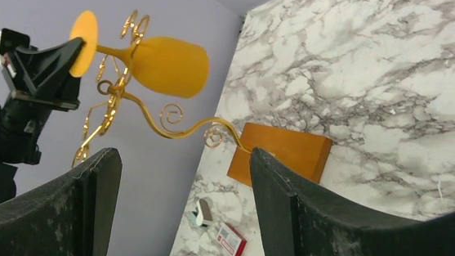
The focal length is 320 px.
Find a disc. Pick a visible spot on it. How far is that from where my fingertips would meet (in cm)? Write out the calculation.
Where the fingertips would meet: pixel (183, 157), depth ≈ 14.9 cm
Disc: pixel (85, 29), depth ≈ 36.0 cm
Forward = object depth − fingertip depth = 36.0 − 14.9 = 21.1 cm
Right of the fingertips ≈ -11.9 cm
Down from the fingertips ≈ -11.7 cm
Total distance = √(forward² + right² + down²) = √(21.1² + (-11.9)² + (-11.7)²) = 26.9 cm
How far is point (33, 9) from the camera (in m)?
0.690
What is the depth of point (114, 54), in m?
0.388
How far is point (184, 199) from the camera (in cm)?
84.9
